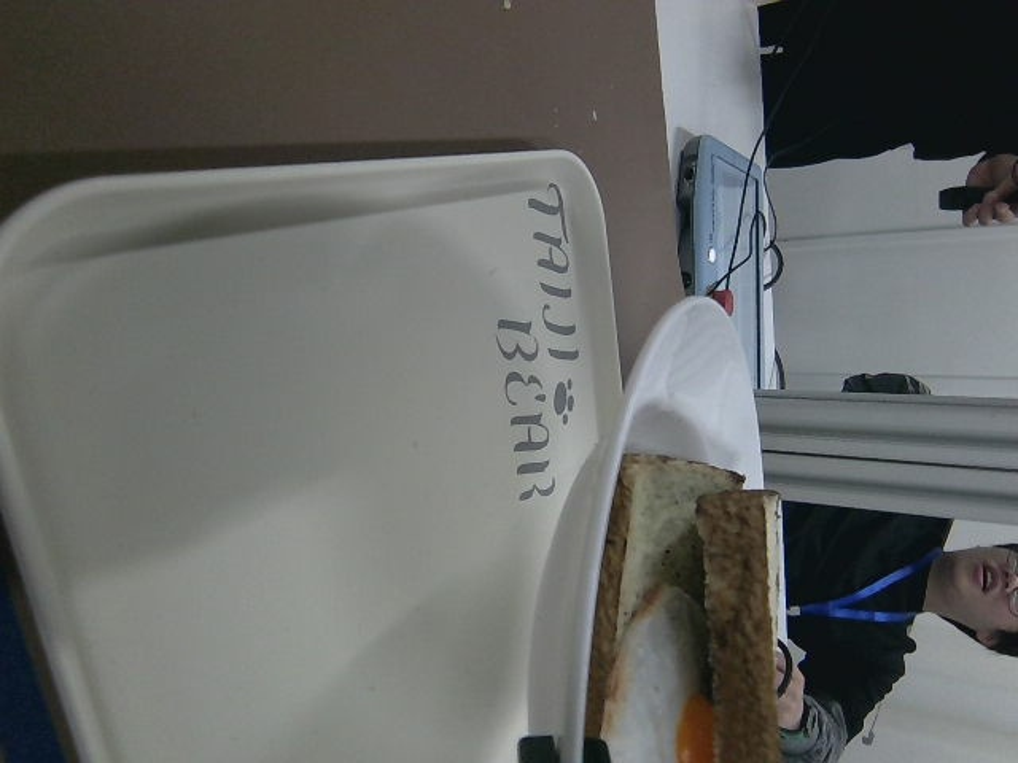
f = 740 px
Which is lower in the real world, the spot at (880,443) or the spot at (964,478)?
The spot at (880,443).
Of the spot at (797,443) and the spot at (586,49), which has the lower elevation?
The spot at (586,49).
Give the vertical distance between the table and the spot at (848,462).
Roughly 4.2 in.
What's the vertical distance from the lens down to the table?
Roughly 6.3 in.
